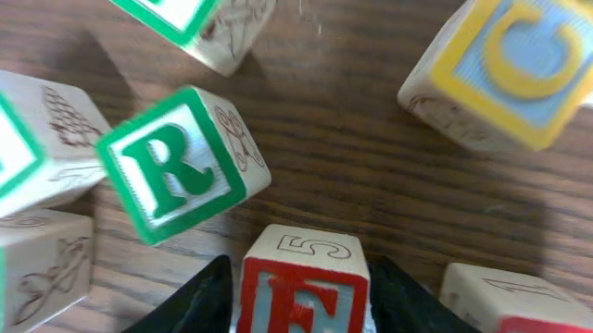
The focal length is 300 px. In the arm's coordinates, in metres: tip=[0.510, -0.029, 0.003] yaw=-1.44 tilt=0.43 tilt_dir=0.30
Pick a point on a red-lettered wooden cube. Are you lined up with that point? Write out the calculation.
Red-lettered wooden cube: pixel (306, 271)
Going straight down, the gripper lands at: (295, 273)
Offset right in the image ≈ 0.004 m
Offset up in the image ≈ 0.011 m
Image right, in the arm's axes = (cos(yaw), sin(yaw)) = (cos(-1.44), sin(-1.44)) = (0.130, -0.991)
Image up, in the arm's axes = (-sin(yaw), cos(yaw)) = (0.991, 0.130)
Move = offset right × image right + offset up × image up = 0.004 × (0.130, -0.991) + 0.011 × (0.991, 0.130) = (0.011, -0.003) m
Goal = tip + move = (0.510, -0.029) + (0.011, -0.003) = (0.521, -0.032) m
Distance to move = √(0.011² + (-0.003)²) = 0.011 m
Lined up (within 0.02 m)? 0.011 < 0.02, so yes
